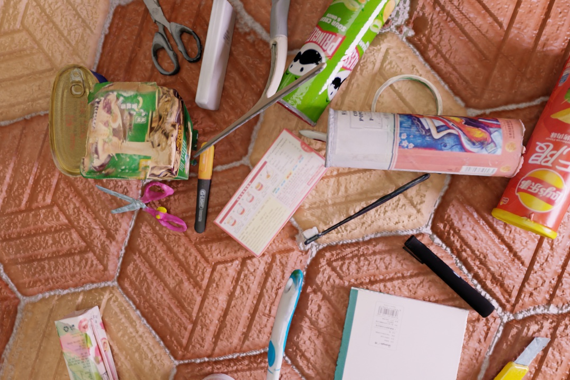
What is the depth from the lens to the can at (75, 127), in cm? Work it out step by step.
Opposite edges: (85, 67), (57, 167)
True size across the line of sight ≈ 14.2 cm
Apparent size = √((85 - 57)² + (167 - 67)²) = 104 px
Focal length ≈ 480 px
Distance from the camera = focal length · true size / apparent size = 480 · 14.2 / 104 = 65.5 cm
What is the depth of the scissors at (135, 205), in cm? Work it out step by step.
Opposite edges: (96, 185), (186, 229)
True size across the line of sight ≈ 13.2 cm
Apparent size = √((186 - 96)² + (229 - 185)²) = 100 px
Distance from the camera = focal length · true size / apparent size = 480 · 13.2 / 100 = 63.4 cm
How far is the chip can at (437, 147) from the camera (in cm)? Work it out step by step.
Opposite edges: (326, 140), (523, 150)
True size across the line of sight ≈ 23.0 cm
Apparent size = √((523 - 326)² + (150 - 140)²) = 197 px
Distance from the camera = focal length · true size / apparent size = 480 · 23.0 / 197 = 56.0 cm
